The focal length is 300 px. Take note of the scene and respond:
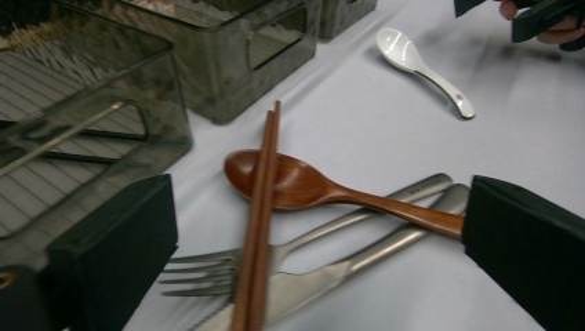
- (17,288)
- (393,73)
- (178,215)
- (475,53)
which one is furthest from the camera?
(475,53)

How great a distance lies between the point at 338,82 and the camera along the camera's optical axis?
0.943 feet

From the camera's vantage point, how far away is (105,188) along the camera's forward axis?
165mm

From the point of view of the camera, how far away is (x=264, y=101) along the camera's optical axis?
26.1cm

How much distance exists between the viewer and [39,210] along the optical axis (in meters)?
0.177

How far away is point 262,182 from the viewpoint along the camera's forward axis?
0.180 metres

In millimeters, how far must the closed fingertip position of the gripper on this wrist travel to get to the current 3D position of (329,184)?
74

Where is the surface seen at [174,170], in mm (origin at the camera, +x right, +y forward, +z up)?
(-81, 205, -3)

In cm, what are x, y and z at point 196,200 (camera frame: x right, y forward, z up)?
(-6.1, 19.0, -2.2)

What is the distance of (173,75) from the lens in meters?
0.173

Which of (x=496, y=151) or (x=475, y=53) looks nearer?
(x=496, y=151)

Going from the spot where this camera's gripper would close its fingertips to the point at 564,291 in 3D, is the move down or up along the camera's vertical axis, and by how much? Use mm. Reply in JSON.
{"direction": "down", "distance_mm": 18}

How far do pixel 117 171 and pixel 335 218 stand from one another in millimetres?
128

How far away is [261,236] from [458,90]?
0.248 metres

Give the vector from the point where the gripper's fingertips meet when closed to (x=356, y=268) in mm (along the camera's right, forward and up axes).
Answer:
(25, 47, -48)

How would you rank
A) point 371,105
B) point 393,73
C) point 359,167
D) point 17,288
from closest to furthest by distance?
point 17,288 < point 359,167 < point 371,105 < point 393,73

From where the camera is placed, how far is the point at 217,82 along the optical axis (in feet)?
0.690

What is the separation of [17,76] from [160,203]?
29.8 centimetres

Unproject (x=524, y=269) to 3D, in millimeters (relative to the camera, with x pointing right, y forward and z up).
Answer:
(53, 68, -24)

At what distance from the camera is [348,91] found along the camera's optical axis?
0.912 feet

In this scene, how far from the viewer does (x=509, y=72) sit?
0.317 metres

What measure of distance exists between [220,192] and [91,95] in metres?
0.089

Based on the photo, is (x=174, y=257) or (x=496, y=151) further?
(x=496, y=151)

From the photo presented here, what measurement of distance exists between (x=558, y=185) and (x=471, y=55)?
187 millimetres

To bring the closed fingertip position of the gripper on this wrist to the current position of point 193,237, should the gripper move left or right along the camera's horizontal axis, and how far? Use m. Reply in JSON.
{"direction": "left", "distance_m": 0.067}

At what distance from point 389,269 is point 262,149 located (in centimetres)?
10.5
